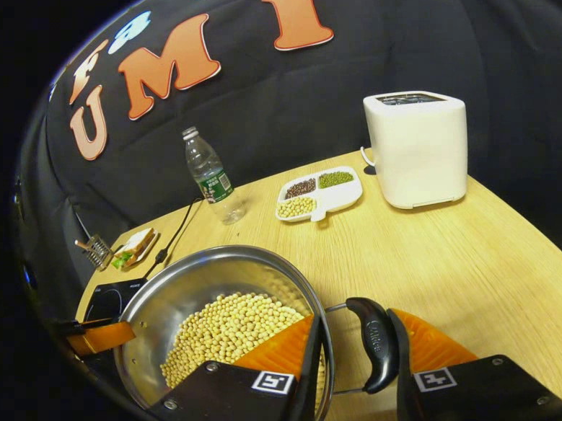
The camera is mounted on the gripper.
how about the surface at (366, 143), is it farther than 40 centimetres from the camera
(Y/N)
Y
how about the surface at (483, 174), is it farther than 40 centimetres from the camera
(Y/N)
Y
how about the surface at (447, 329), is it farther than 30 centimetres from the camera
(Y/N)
N
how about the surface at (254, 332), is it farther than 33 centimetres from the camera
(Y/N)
N
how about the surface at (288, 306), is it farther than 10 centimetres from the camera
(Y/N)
Y
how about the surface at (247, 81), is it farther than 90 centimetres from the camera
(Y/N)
N
